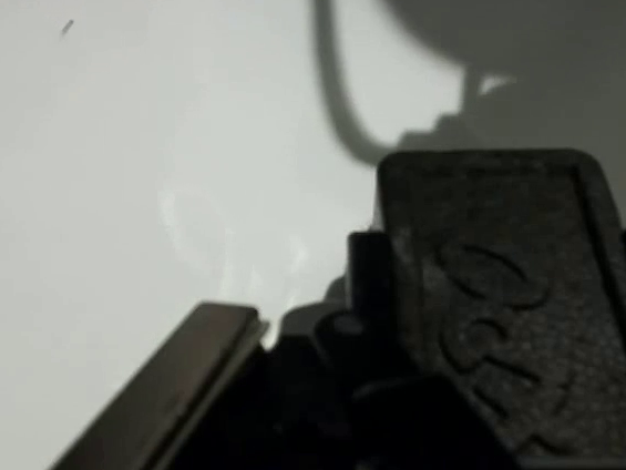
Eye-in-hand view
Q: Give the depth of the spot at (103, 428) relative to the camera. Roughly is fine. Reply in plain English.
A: I'd say 10 centimeters.
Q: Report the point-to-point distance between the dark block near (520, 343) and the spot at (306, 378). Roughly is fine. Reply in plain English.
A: Best guess: 4 centimeters.
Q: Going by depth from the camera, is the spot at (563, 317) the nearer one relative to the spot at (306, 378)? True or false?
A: false
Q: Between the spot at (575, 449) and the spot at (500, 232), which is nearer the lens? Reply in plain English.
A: The spot at (575, 449), I think.
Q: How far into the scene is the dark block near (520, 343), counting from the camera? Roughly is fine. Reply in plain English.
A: Somewhere near 14 centimeters.
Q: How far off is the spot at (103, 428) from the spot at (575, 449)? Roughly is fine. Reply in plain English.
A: Roughly 7 centimeters.
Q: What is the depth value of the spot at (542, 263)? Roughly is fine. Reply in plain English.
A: I'd estimate 15 centimeters.
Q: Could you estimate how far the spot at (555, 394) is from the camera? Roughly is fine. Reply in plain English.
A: The spot at (555, 394) sits about 13 centimeters away.
